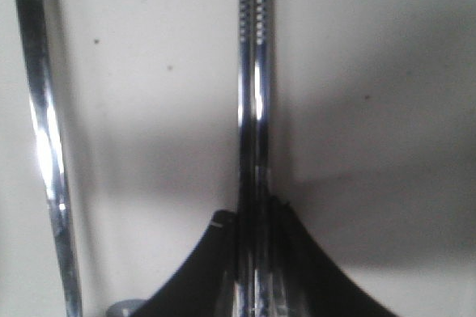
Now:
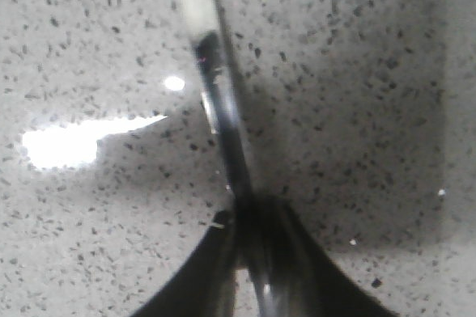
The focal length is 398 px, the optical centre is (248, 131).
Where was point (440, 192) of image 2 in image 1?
out of view
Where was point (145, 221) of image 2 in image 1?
out of view
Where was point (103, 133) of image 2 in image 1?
out of view
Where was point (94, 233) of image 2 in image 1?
out of view
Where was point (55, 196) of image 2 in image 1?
out of view
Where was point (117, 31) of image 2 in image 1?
out of view
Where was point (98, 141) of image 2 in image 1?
out of view
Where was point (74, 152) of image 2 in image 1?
out of view
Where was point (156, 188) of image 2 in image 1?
out of view
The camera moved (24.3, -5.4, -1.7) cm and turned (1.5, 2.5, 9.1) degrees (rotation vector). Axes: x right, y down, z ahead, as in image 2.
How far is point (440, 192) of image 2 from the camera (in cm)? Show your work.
In image 1: out of view, so can't triangulate
Depth by eye ≈ 12.0 cm
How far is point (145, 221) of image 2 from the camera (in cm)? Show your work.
In image 1: out of view, so can't triangulate
Depth by eye ≈ 12.3 cm
